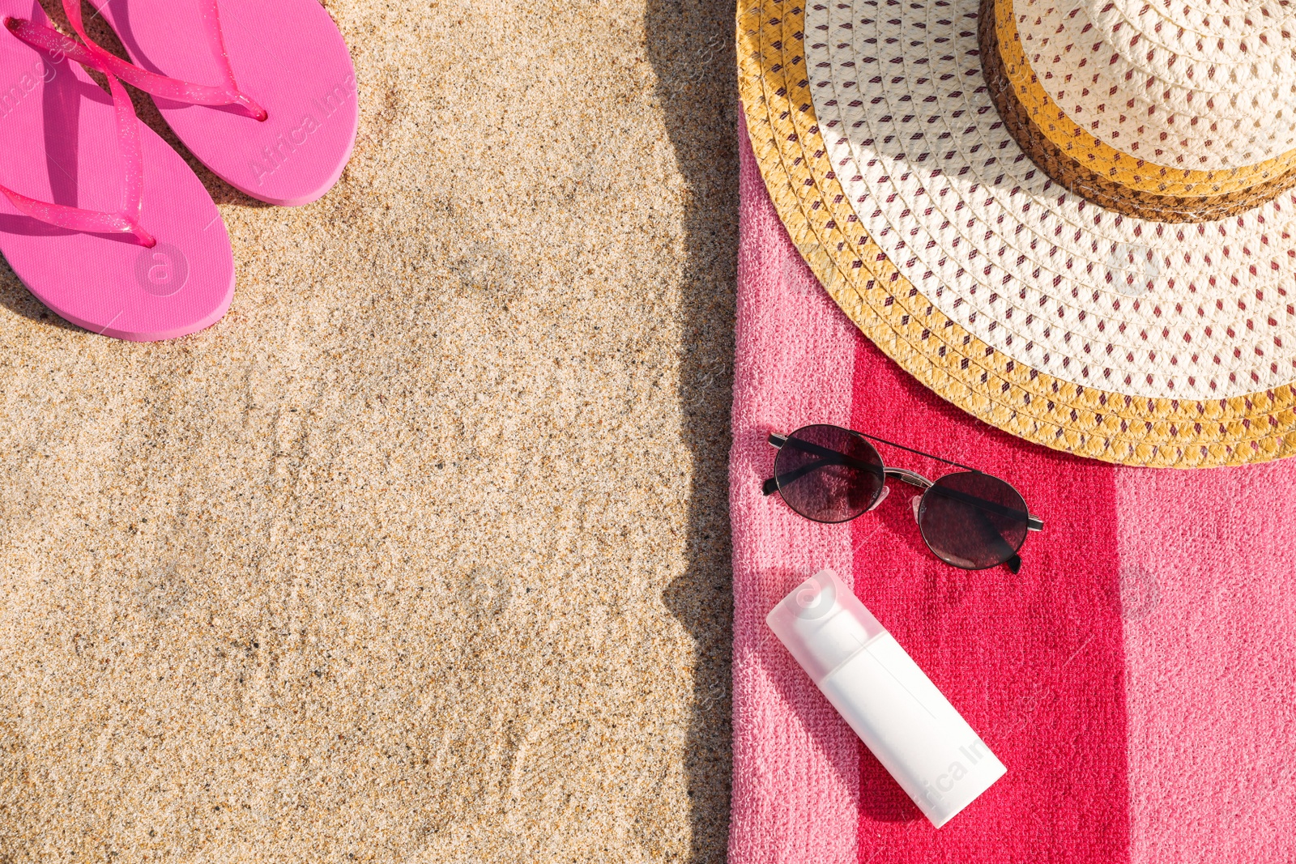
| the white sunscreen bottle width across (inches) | 1.7 |
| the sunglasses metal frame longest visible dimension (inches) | 5.9 |
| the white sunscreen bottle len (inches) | 5.3 |
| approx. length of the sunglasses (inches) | 5.7 |
